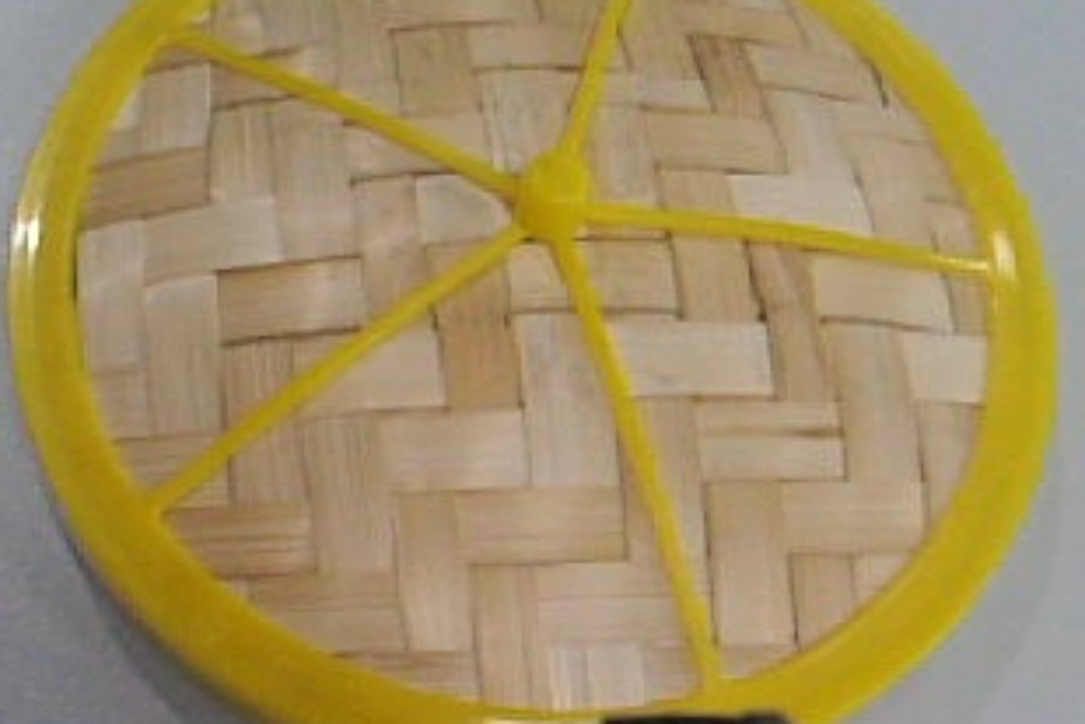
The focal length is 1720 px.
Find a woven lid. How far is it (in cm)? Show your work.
Position in the image: (530, 306)
Edges: (44, 446), (1013, 194)
Size in pixels = sqrt((1013 - 44)**2 + (446 - 194)**2) = 1001 px
Physical size ~ 21.8 cm
Depth = focal length * physical size / size in pixels = 1720 * 21.8 / 1001 = 37.5 cm
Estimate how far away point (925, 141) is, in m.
0.385
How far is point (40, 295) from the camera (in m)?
0.358
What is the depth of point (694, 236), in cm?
35.3
